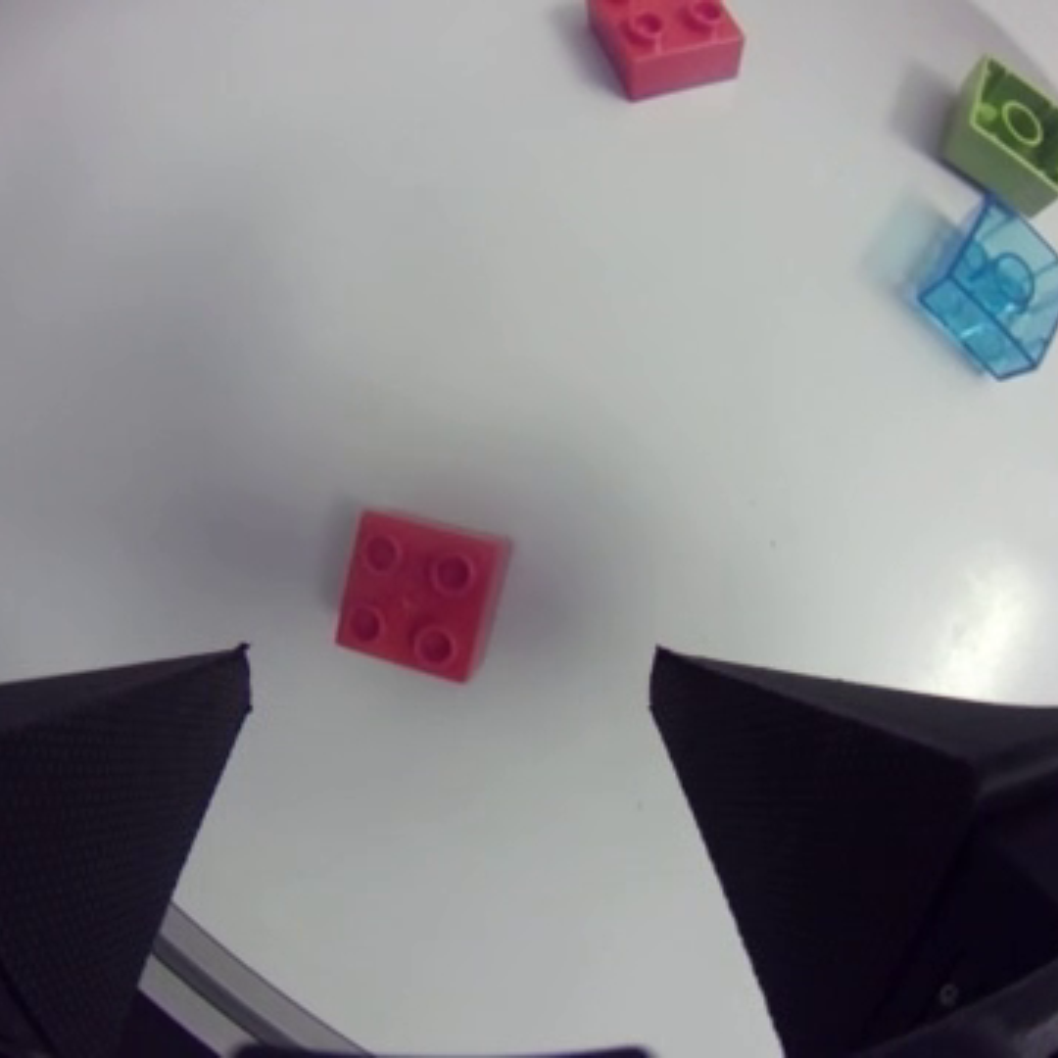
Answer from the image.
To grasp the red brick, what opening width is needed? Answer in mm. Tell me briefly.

The red brick: about 33 mm.

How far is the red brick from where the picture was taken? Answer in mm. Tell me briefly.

About 141 mm from the camera.

